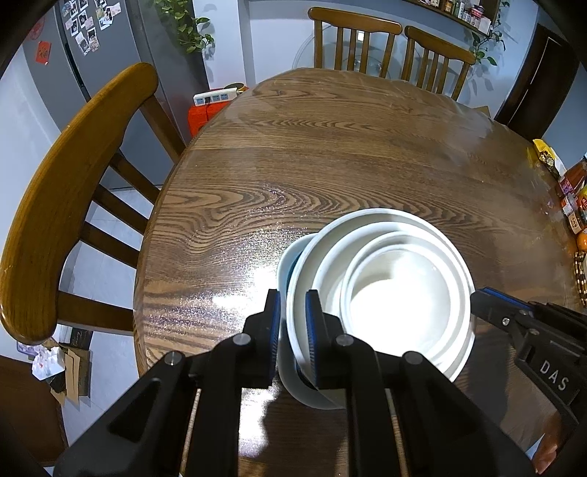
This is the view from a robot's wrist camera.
### What is the Euclidean distance between point <174, 188> and point <270, 160>?
[A] 266 mm
[B] 129 mm
B

### Tell me which of point <380, 92> and point <270, 160> sits nearer to the lens.
[A] point <380, 92>
[B] point <270, 160>
B

### farther from camera: the round wooden table at pixel <330, 165> or point <404, 270>?
[A] the round wooden table at pixel <330, 165>
[B] point <404, 270>
A

### From where this photo was taken, how far away is point <137, 179>?
[A] 566 mm
[B] 302 mm
[C] 1059 mm
B

### Can you tell how far point <174, 188> is from the camera?
[A] 162 mm
[B] 252 mm
B

### Camera-to-point <399, 100> range?
[A] 623 mm
[B] 368 mm
B

### Camera-to-point <175, 144> range?
[A] 161 mm
[B] 243 mm
[C] 367 mm
[D] 107 mm
C

